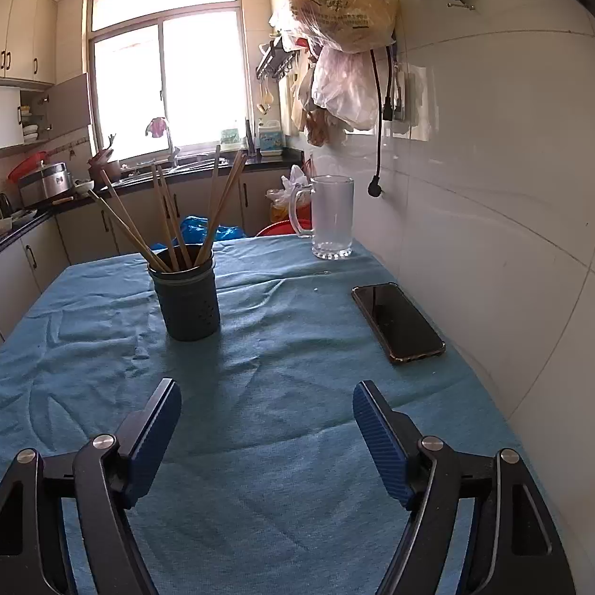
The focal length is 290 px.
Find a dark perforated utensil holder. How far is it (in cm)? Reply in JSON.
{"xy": [186, 294], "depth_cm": 32.7}
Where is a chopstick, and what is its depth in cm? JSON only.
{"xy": [167, 232], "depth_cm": 35.0}
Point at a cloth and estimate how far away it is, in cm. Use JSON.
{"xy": [267, 495], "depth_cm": 19.8}
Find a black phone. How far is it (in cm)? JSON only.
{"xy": [404, 333], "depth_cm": 34.1}
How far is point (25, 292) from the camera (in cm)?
104.6
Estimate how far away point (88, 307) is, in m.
0.45
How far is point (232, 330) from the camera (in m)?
0.38
